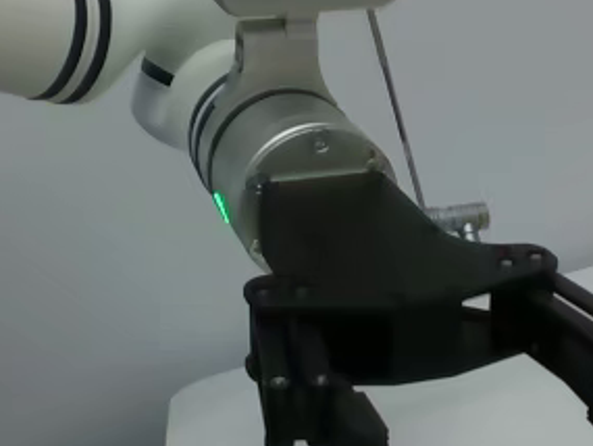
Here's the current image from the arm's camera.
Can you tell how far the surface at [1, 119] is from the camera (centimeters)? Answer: 81
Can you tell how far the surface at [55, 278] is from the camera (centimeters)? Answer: 84
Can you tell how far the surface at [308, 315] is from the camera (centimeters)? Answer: 38
